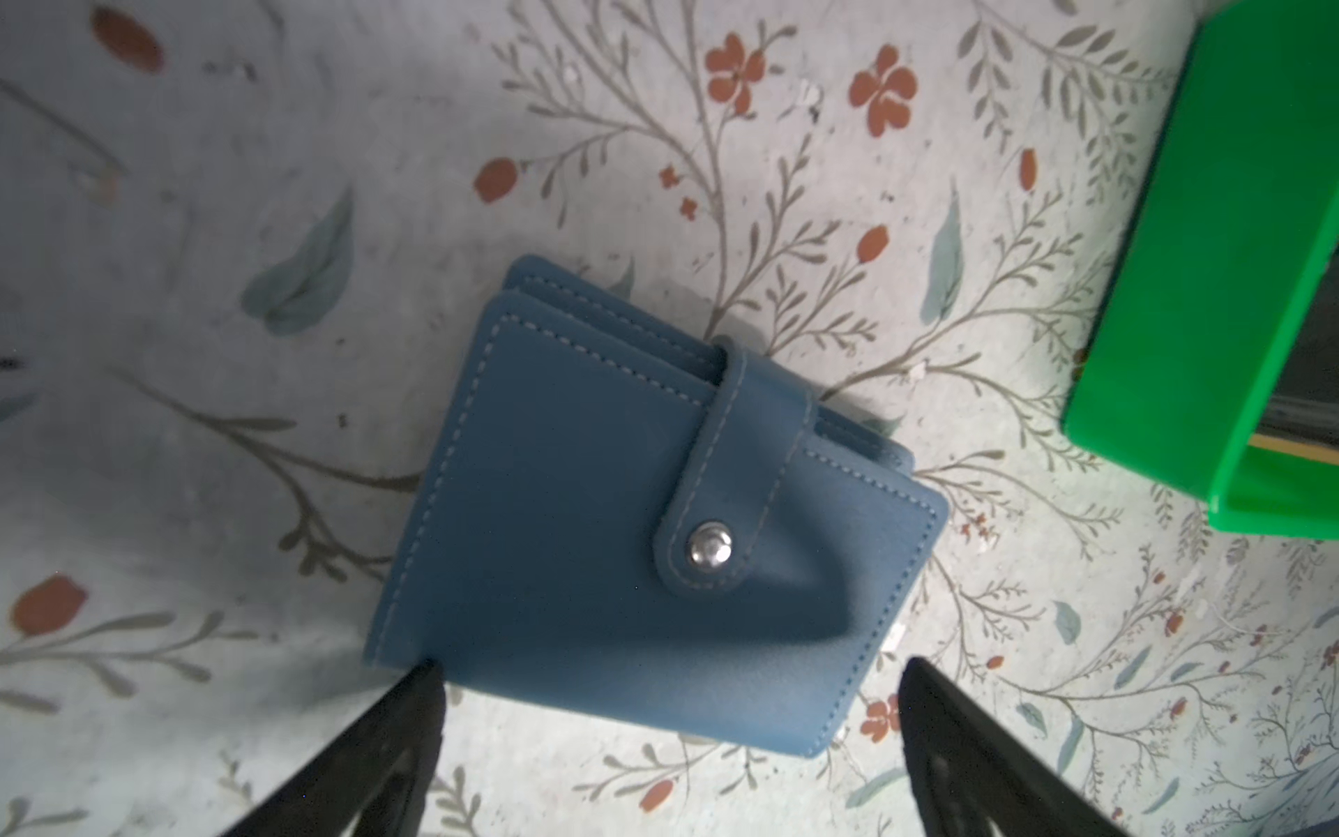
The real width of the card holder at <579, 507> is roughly 4.1 inches.
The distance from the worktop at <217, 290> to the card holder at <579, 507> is 2.6 inches.
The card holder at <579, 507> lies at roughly 3.4 inches from the camera.
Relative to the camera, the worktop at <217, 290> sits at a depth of 3.0 inches.
